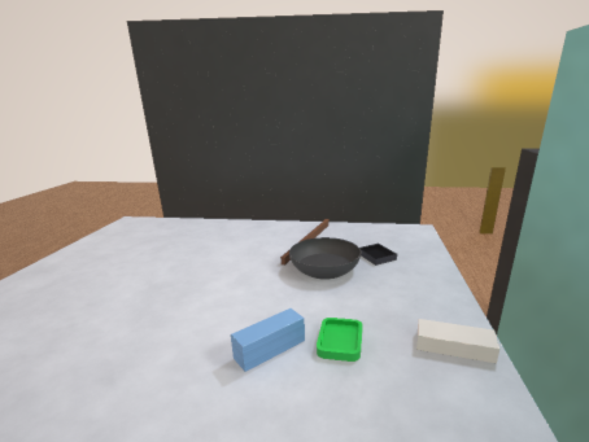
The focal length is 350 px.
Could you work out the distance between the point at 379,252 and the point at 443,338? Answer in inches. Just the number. 13
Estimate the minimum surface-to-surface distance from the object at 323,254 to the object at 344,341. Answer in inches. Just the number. 5
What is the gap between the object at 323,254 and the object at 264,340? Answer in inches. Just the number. 6
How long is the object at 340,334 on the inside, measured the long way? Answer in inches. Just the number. 3
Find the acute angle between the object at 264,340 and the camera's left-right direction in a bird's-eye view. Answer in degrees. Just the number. 36
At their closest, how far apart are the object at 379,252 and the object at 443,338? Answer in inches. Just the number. 9
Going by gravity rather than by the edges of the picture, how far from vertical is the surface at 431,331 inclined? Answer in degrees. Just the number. 88
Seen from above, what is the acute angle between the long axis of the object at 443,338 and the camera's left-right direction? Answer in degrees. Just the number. 20
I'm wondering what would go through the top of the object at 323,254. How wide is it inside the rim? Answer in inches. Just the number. 6
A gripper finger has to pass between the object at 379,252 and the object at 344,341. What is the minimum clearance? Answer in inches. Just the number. 9
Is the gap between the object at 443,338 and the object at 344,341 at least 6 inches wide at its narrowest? No
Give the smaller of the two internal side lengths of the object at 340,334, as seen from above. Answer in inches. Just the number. 2
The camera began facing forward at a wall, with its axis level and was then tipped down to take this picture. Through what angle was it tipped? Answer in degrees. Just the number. 19
